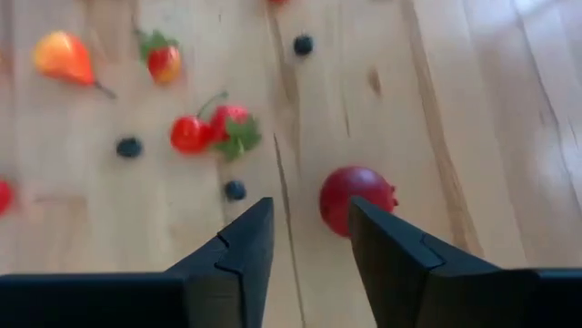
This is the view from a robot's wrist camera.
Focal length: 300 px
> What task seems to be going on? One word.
Grasping
> What's the camera's distance to the spot at pixel (x=531, y=117)? Roughly is fine. Write numbers in words.
Nine inches.
> Of the spot at pixel (x=194, y=261) and the spot at pixel (x=551, y=225), which is a longer way from the camera?
The spot at pixel (x=551, y=225).
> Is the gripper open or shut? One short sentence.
The gripper is open.
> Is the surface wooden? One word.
Yes
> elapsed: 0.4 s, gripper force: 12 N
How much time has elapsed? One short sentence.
0.4 s has elapsed.
> Where along the depth axis is the round dark-red fruit at (x=346, y=189), counting from the camera? Roughly is fine. Write numbers in words.
Seven inches.
